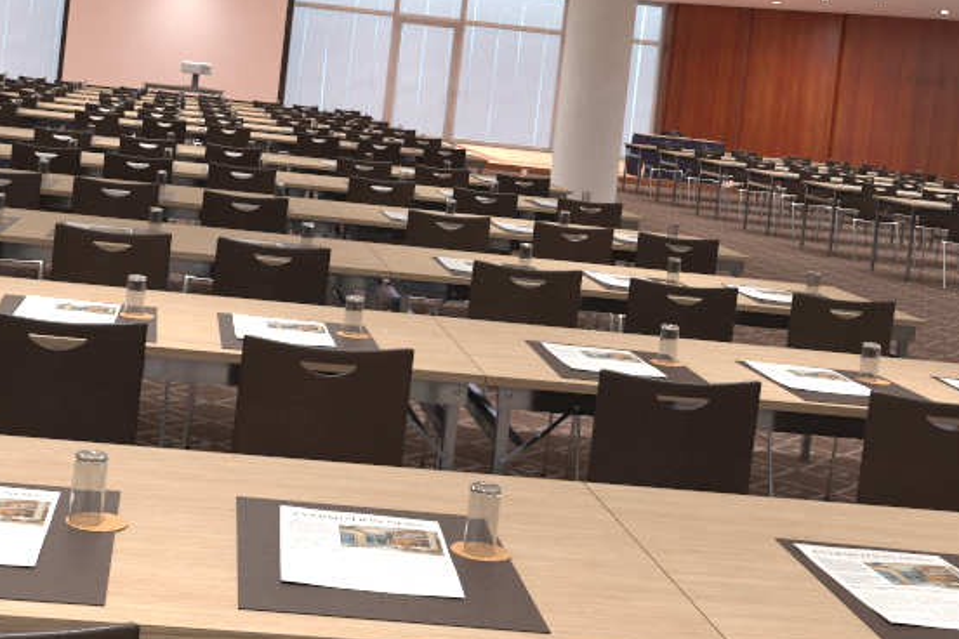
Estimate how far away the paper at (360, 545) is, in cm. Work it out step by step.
Edges: (279, 543), (453, 563)
Actual span ~ 29.0 cm
Apparent span = sqrt((453 - 279)**2 + (563 - 543)**2) = 175 px
Focal length ~ 1540 px
Depth = focal length * actual span / apparent span = 1540 * 29.0 / 175 = 255.2 cm
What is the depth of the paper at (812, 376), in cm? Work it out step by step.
Edges: (739, 360), (870, 393)
Actual span ~ 41.3 cm
Apparent span = sqrt((870 - 739)**2 + (393 - 360)**2) = 135 px
Depth = focal length * actual span / apparent span = 1540 * 41.3 / 135 = 471.1 cm
